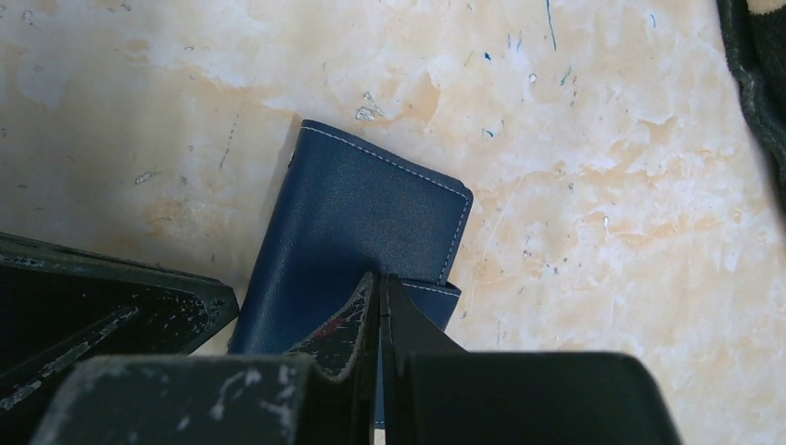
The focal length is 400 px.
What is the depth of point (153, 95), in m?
0.14
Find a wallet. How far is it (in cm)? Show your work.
Position in the image: (369, 217)
Endpoints: (265, 234), (457, 297)
Span in pixels = √((457 - 265)² + (297 - 234)²) = 202 px
True span ≈ 8.3 cm
Depth = focal length · true span / span in pixels = 400 · 8.3 / 202 = 16.4 cm
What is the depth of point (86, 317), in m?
0.11
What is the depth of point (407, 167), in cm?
15.7
